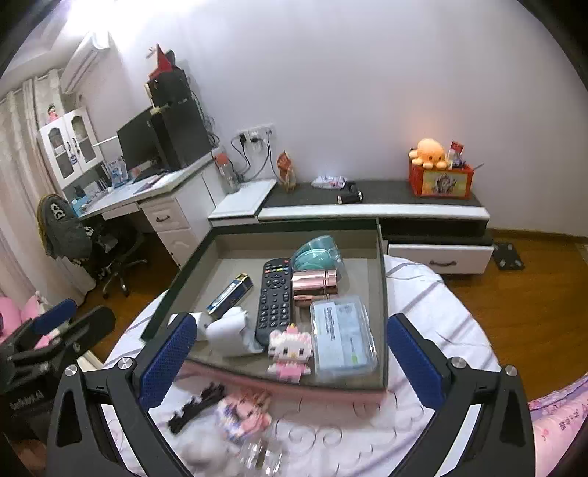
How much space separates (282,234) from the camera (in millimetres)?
356

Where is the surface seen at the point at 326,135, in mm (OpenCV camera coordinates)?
(200, -634, 1110)

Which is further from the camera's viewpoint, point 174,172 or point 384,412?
point 174,172

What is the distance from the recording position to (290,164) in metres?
1.235

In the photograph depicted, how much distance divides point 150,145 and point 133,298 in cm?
116.4

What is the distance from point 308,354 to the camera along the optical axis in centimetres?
20.5

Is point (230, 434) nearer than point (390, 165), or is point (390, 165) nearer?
point (230, 434)

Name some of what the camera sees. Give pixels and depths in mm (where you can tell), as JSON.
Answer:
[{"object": "crowded tray", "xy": [382, 293]}, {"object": "round bed", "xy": [441, 312], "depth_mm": 224}, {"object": "black hair clip", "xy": [194, 406], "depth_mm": 194}]

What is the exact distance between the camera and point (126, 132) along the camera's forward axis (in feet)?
3.788

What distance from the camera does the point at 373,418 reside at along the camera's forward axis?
0.162 metres

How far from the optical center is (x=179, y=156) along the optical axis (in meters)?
1.035

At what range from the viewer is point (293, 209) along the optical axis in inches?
43.26

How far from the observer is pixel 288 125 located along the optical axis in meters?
1.121

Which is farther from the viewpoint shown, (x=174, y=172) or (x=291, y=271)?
(x=174, y=172)

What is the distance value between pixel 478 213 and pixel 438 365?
3.667 feet

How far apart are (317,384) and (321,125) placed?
1.222 m

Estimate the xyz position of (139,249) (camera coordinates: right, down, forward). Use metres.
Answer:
(-1.593, -0.020, 2.019)

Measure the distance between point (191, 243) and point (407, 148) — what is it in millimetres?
1295
